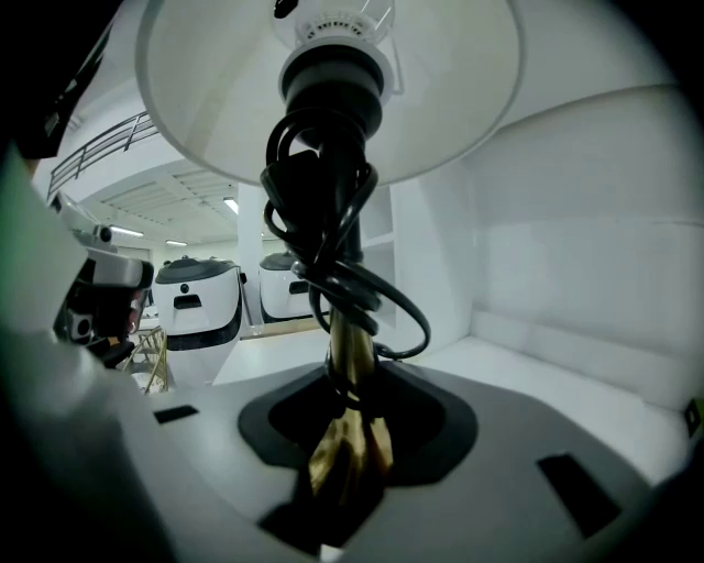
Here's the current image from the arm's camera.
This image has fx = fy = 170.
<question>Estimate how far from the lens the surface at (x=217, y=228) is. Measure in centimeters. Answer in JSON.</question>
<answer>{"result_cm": 340.8}</answer>
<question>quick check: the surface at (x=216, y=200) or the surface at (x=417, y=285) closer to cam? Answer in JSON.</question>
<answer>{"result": "surface at (x=417, y=285)"}</answer>
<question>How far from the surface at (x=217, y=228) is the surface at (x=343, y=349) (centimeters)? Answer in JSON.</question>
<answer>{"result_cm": 497.8}</answer>
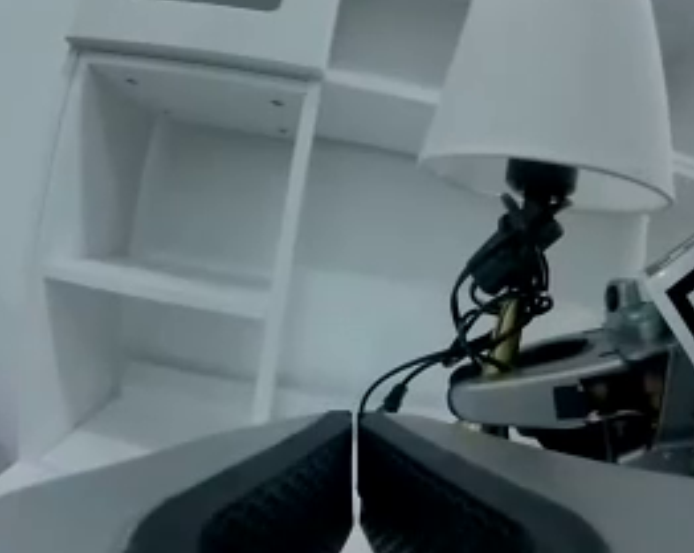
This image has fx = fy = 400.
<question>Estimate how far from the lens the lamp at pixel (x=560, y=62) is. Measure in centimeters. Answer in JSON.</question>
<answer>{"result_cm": 15.1}</answer>
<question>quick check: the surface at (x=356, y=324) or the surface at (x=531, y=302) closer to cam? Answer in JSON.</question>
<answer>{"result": "surface at (x=531, y=302)"}</answer>
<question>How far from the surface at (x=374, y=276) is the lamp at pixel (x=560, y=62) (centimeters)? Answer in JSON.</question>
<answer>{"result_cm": 52.5}</answer>
